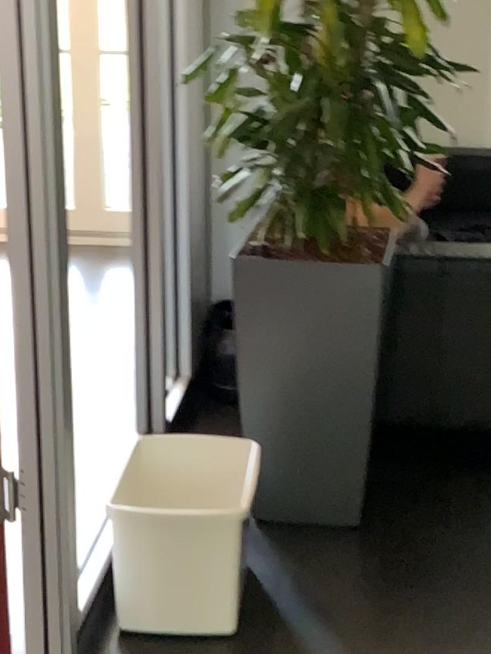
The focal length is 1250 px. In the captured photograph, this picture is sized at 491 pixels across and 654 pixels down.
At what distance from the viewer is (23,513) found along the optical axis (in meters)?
2.58

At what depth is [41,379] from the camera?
2496mm

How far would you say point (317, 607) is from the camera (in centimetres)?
298

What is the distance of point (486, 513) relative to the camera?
344cm

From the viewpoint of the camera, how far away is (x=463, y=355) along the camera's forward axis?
3590 mm

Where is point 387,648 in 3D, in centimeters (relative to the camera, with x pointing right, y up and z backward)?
(32, -72, -282)

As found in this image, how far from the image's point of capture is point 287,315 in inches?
124

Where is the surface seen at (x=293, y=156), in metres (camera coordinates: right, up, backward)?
(0.12, 0.42, -3.05)

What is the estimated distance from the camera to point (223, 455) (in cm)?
306

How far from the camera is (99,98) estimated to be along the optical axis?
10.9 ft

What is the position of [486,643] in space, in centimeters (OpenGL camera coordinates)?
(54, -71, -284)

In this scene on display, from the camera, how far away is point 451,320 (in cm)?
356
